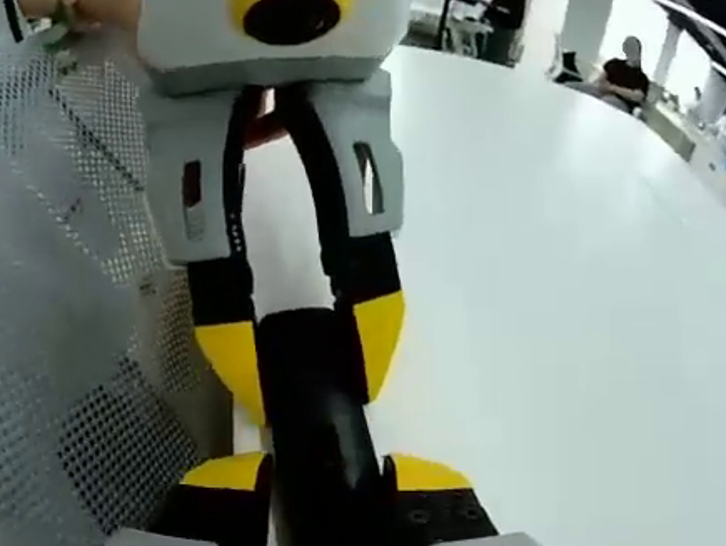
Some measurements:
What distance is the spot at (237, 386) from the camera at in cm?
Approx. 12.7 cm
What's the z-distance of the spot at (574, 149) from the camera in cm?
Approx. 40.6 cm
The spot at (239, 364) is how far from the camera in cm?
Approx. 12.5 cm
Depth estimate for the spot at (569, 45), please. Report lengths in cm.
Approx. 241.0 cm
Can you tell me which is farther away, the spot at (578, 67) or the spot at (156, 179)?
The spot at (578, 67)
